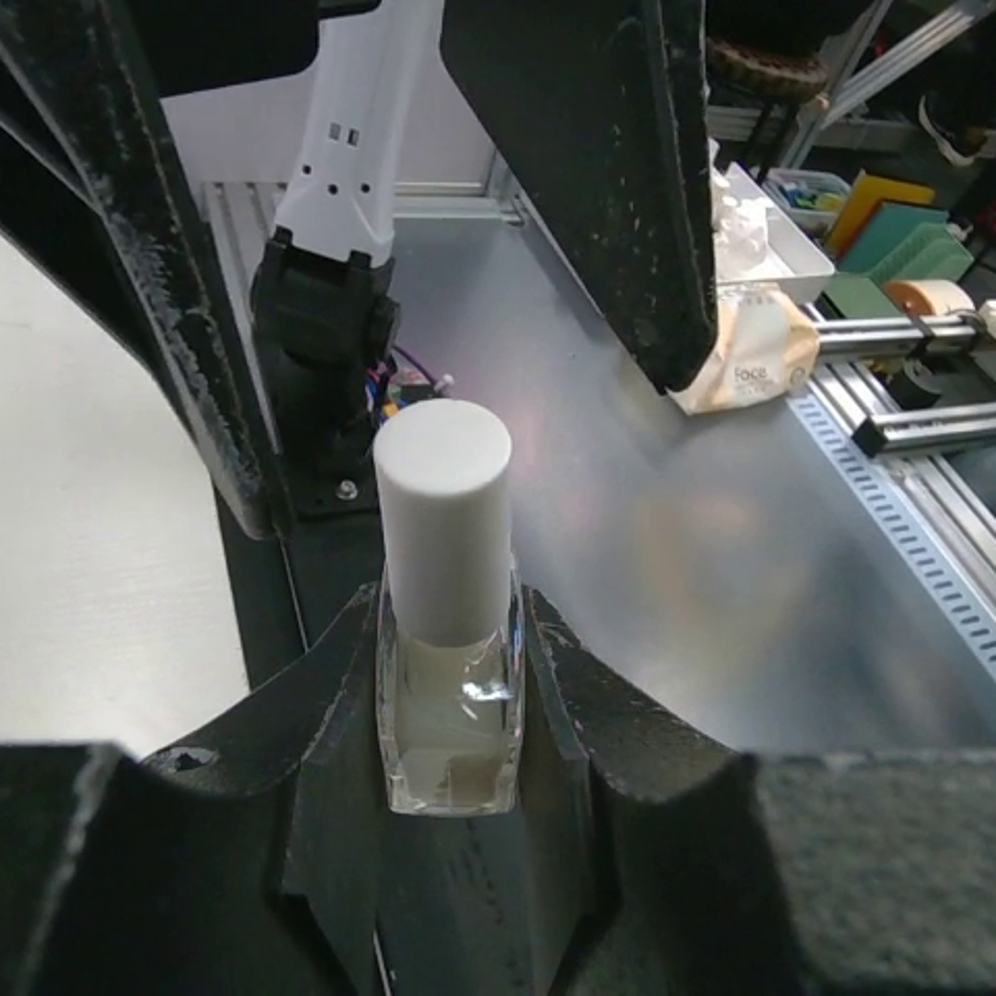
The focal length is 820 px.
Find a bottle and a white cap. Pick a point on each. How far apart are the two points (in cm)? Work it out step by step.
Bottle: at (451, 606), depth ~ 9.7 cm
White cap: at (443, 451), depth ~ 8.6 cm
Difference across the image ~ 1.8 cm
Depth difference = 9.7 - 8.6 = 1.1 cm
Straight-line distance = sqrt(difference across the image**2 + depth difference**2) = sqrt(1.8**2 + 1.1**2) = 2.1 cm
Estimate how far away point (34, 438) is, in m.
0.531
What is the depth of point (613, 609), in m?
0.542
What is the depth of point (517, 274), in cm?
75.7
